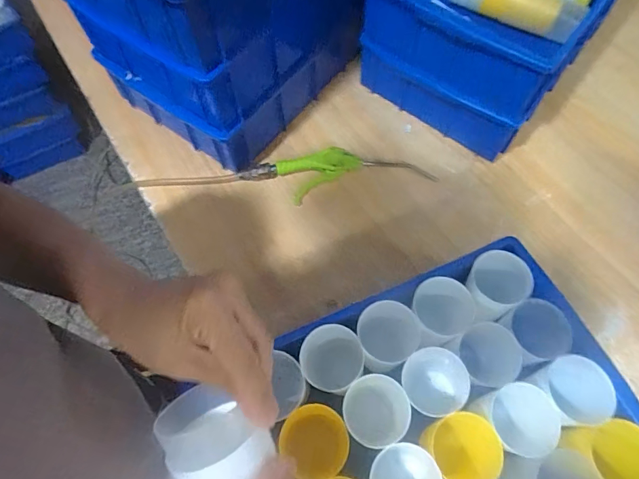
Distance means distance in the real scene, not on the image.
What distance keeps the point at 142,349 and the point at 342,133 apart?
0.48 m

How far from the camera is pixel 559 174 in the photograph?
0.65 metres

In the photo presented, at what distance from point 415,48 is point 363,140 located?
15.3cm

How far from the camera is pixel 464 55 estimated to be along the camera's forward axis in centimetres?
53.4

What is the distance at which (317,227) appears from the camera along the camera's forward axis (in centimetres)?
59.3

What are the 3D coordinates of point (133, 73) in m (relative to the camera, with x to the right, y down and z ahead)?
(-0.262, -0.235, 0.591)

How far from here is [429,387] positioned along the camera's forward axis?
19.48 inches

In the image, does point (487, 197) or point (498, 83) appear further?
point (487, 197)

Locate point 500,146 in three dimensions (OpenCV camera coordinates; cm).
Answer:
(27.6, -14.1, 62.9)

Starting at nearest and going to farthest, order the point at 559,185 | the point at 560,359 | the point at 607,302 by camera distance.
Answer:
1. the point at 560,359
2. the point at 607,302
3. the point at 559,185

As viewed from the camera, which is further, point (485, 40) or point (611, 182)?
point (611, 182)

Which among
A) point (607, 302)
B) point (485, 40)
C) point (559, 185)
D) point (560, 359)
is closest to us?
point (560, 359)

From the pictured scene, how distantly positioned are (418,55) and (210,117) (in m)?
0.30

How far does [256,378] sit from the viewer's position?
257 mm

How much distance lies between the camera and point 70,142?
61.28 inches

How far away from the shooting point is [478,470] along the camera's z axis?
1.500 feet

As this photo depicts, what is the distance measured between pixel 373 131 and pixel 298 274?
0.26 metres

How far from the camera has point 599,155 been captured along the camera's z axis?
2.267 feet

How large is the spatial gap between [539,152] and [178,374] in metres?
0.63

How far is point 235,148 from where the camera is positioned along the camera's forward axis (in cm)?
59.1

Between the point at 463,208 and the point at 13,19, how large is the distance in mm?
1538

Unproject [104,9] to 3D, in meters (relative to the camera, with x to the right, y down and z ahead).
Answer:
(-0.250, -0.268, 0.483)

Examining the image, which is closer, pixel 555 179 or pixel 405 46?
pixel 405 46
